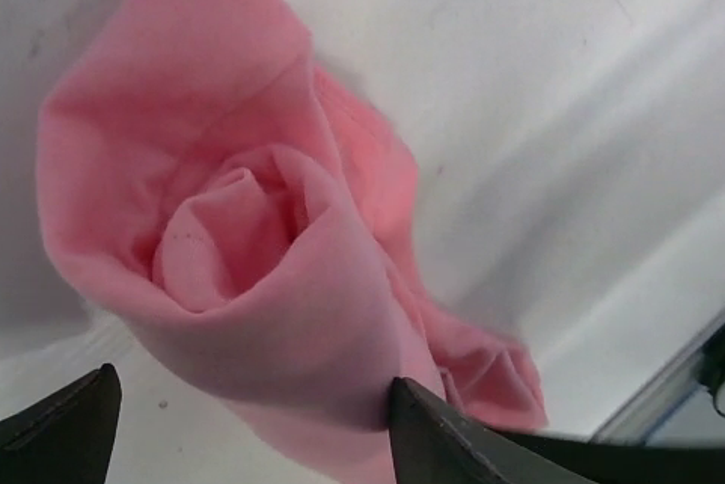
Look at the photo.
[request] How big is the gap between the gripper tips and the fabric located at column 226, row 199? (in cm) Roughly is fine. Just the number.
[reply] 5
